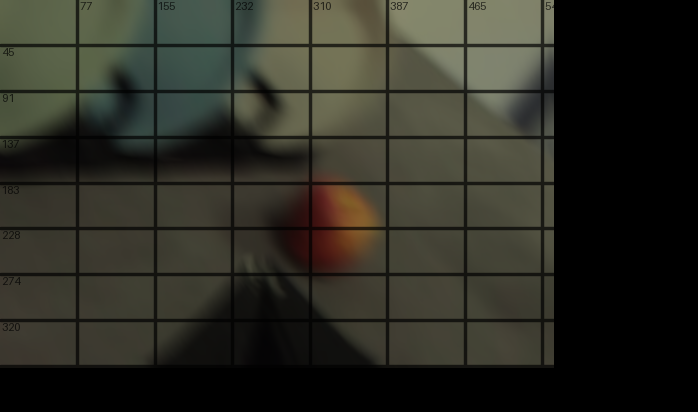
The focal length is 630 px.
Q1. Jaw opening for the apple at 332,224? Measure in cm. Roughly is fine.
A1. 8 centimeters

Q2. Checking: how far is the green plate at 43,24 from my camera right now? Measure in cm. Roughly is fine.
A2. 50 centimeters

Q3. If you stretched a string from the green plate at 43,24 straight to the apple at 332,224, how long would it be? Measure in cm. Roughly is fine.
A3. 28 centimeters

